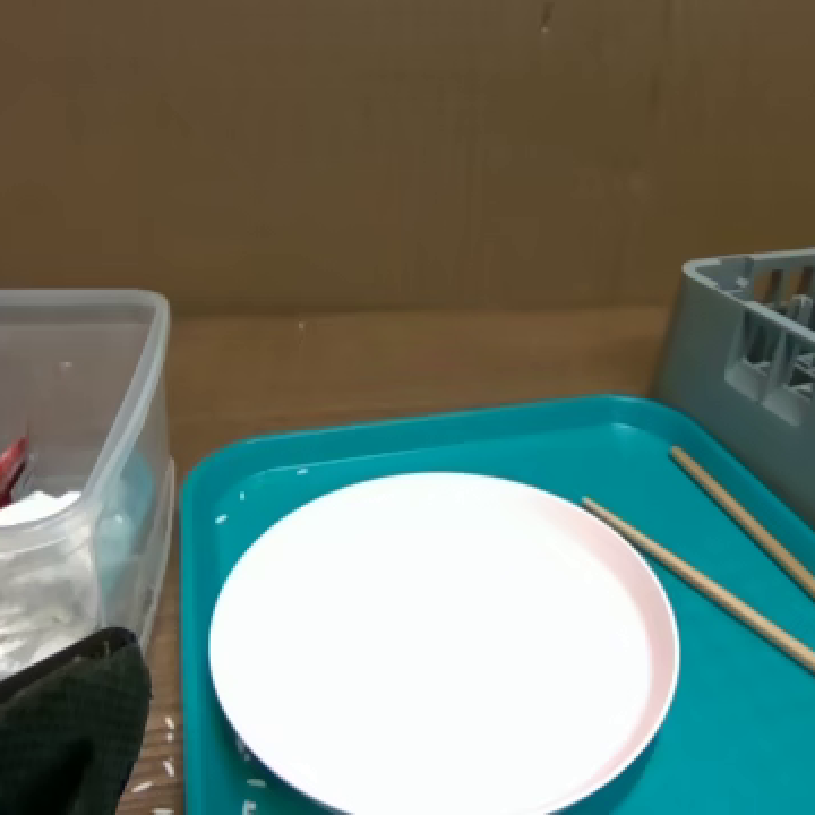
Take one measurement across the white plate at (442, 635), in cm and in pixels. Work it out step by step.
Actual span: about 18.3 cm
Edges: (211, 644), (678, 644)
Span in pixels = 678 - 211 = 467 px
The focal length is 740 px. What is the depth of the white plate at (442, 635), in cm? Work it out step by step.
Distance = focal length * actual span / span in pixels = 740 * 18.3 / 467 = 29.0 cm
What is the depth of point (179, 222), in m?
0.546
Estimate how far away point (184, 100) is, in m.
0.506
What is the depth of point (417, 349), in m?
0.559
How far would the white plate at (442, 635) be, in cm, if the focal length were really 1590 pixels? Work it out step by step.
Distance = focal length * actual span / span in pixels = 1590 * 18.3 / 467 = 62.3 cm
